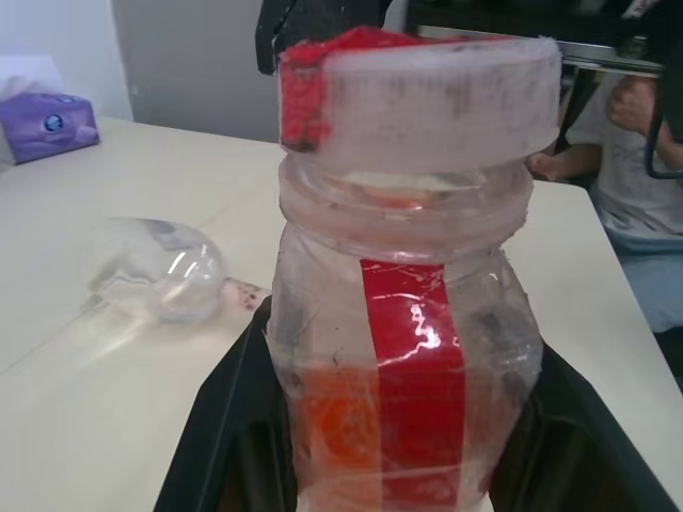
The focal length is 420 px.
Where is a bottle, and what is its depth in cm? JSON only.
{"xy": [407, 347], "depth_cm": 5.7}
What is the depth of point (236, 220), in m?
0.425
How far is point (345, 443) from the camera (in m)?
0.061
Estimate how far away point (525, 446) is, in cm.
6.2
